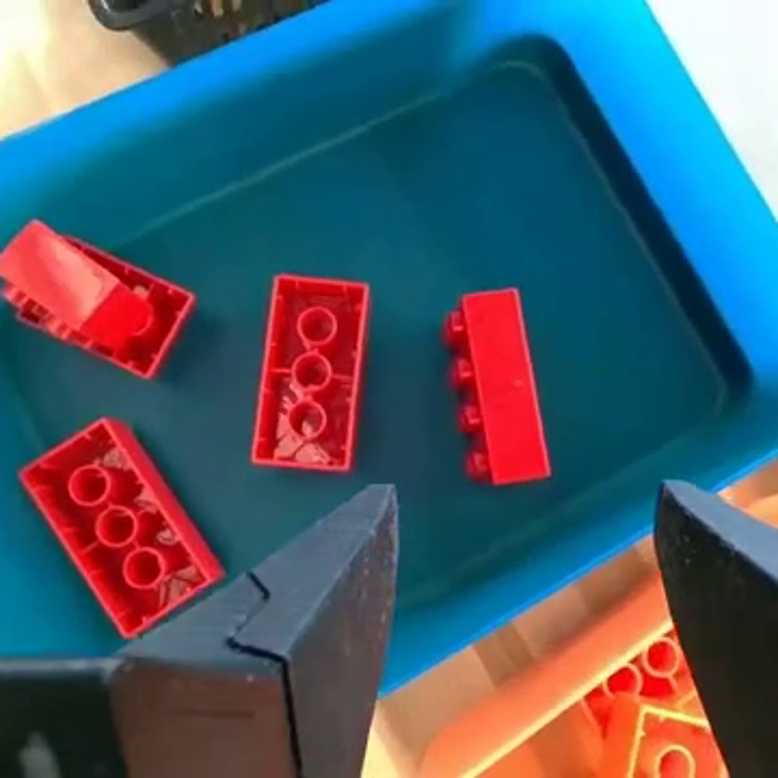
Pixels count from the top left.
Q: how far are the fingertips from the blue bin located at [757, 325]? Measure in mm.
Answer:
Approximately 184mm.
